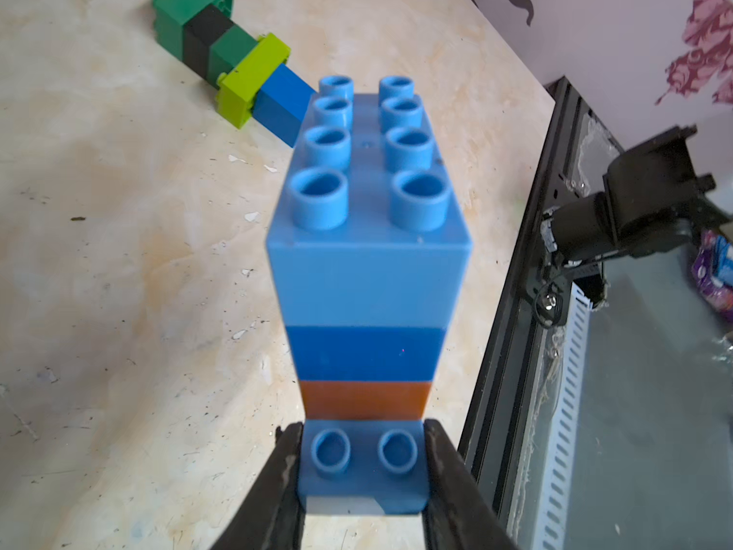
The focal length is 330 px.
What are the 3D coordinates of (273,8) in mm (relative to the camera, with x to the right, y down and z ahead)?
(-84, -225, 280)

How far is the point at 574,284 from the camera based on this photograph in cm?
40.9

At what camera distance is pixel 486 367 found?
1.019 feet

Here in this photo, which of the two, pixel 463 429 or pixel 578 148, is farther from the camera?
pixel 578 148

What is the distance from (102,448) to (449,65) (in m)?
0.47

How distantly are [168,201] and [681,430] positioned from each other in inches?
25.08

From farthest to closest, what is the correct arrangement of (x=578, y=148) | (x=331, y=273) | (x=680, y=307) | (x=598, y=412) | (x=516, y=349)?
(x=680, y=307), (x=578, y=148), (x=598, y=412), (x=516, y=349), (x=331, y=273)

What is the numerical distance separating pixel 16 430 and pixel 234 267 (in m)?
0.12

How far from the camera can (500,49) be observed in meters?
0.47

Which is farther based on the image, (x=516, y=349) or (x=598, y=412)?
(x=598, y=412)

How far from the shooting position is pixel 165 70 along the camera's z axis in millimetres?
221

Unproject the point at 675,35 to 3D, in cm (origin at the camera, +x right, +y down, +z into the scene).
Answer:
(43.9, -31.9, 45.6)

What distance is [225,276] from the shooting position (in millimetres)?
212

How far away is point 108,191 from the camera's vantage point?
0.19 meters

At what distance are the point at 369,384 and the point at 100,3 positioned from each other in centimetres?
30.1

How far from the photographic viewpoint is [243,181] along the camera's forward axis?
0.761 ft

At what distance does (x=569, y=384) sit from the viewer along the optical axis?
1.163ft

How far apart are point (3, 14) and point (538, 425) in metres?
0.49

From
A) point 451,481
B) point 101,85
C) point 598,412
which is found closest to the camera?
point 451,481

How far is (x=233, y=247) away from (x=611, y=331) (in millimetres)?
456

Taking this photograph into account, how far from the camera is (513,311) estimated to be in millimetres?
346

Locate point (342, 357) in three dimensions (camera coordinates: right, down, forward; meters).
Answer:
(-0.005, 0.016, 0.067)

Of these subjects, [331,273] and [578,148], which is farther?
[578,148]
